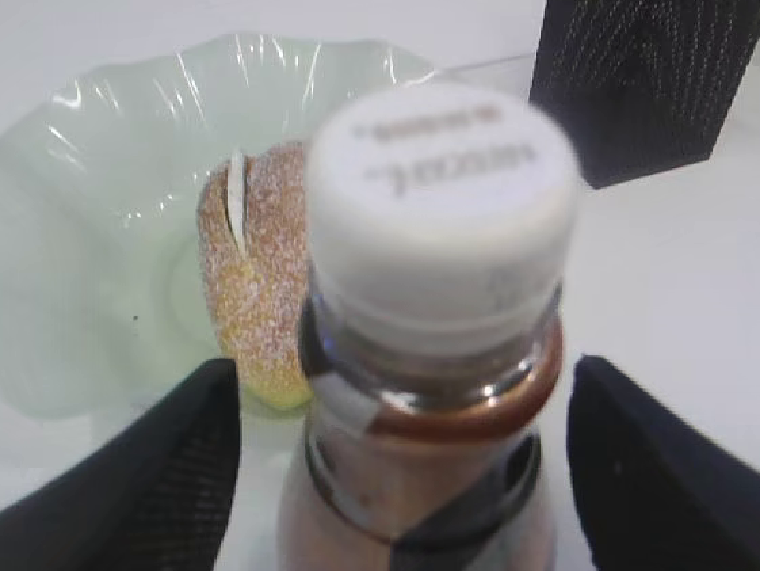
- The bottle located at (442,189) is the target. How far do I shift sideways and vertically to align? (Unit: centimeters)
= 0.3 right, 5.2 up
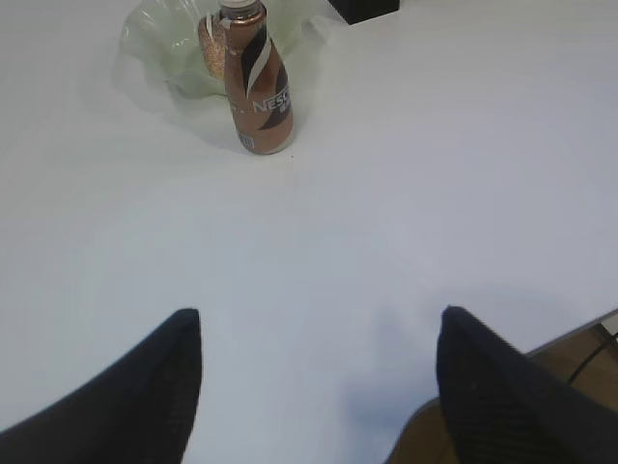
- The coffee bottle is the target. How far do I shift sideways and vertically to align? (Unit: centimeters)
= 5.0 left, 3.9 up
